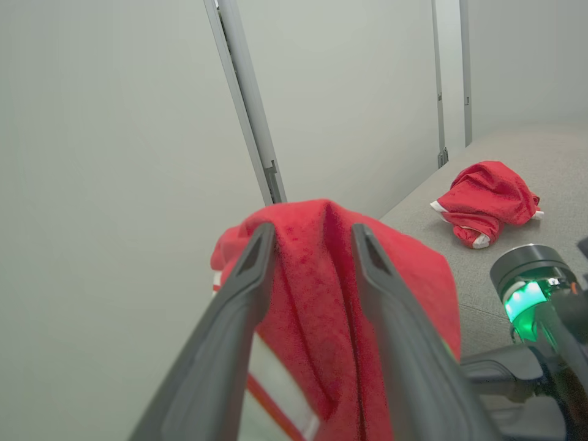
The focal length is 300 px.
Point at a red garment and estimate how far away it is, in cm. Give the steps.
Position in the image: (490, 201)
Edges: (454, 233), (521, 178)
Apparent span = √((521 − 454)² + (233 − 178)²) = 87 px
Real span ≈ 12.7 cm
Depth = focal length × real span / apparent span = 300 × 12.7 / 87 = 43.8 cm
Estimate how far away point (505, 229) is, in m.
0.484
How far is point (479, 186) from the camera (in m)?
0.493
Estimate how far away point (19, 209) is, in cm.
40.9
